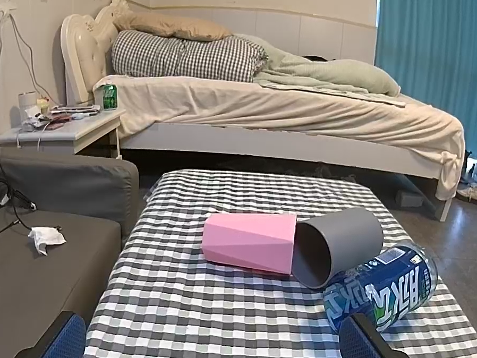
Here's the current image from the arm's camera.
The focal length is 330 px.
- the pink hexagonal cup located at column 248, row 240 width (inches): 2
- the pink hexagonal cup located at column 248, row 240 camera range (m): 0.33
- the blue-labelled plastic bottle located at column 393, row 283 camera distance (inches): 9
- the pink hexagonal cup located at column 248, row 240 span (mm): 96
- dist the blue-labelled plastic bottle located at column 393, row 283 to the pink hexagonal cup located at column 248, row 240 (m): 0.15
